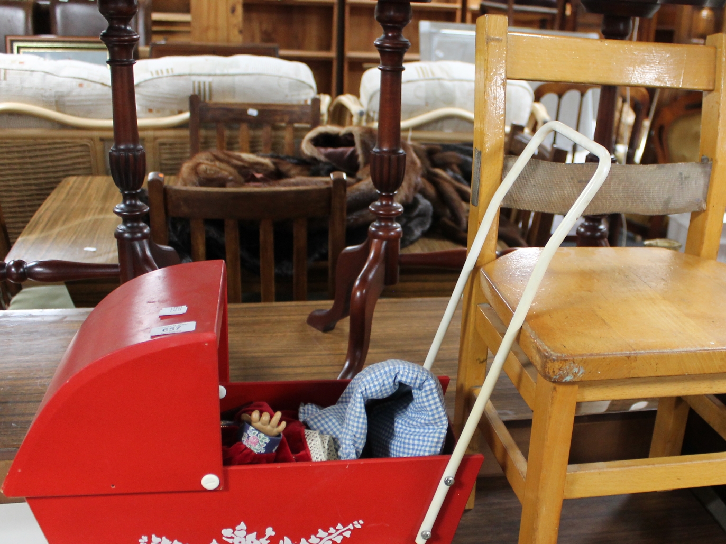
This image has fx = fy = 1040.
<question>Which object has the greater depth, the cream cushion at (217, 82) or the white metal pram handle at (522, 301)?
Options: the cream cushion | the white metal pram handle</question>
<answer>the cream cushion</answer>
<question>Which object has the greater depth, pixel (119, 25) or the red wooden toy pram at (180, 486)?
Options: pixel (119, 25) | the red wooden toy pram at (180, 486)</question>
<answer>pixel (119, 25)</answer>
<question>Which object has the greater depth, the chair seat at (658, 317) or pixel (62, 91)?
Options: pixel (62, 91) | the chair seat at (658, 317)</question>
<answer>pixel (62, 91)</answer>
<question>Which object has the greater depth, pixel (448, 234) or the wooden dining chair at (640, 322)?
Options: pixel (448, 234) | the wooden dining chair at (640, 322)</question>
<answer>pixel (448, 234)</answer>
<question>How far away from the viewer does pixel (588, 375) sit?
Options: 93.5 cm | 16.7 cm | 29.7 cm | 52.7 cm</question>
<answer>93.5 cm</answer>
<question>Estimate how far the cream cushion at (217, 82) lies from the red wooden toy pram at (180, 486) in the physical scene.
Options: 315.2 cm | 498.4 cm | 199.3 cm | 126.0 cm</question>
<answer>199.3 cm</answer>
